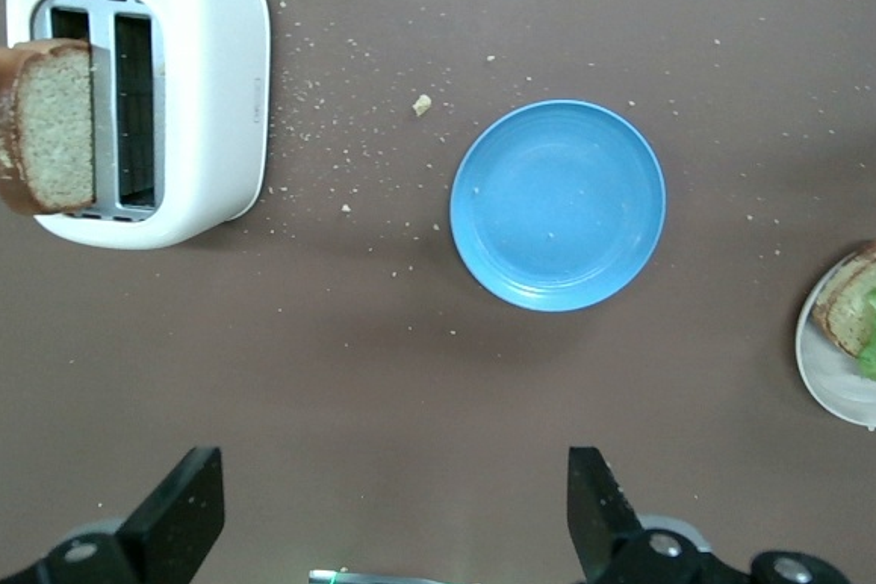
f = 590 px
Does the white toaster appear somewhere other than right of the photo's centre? Yes
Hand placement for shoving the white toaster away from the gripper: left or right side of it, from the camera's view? Right
